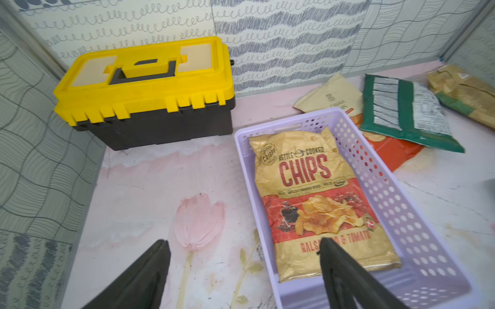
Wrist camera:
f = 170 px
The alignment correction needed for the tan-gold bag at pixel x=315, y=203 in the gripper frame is 5.2 inches to the right and 5.6 inches down.
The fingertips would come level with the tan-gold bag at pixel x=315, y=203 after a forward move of 7.3 inches.
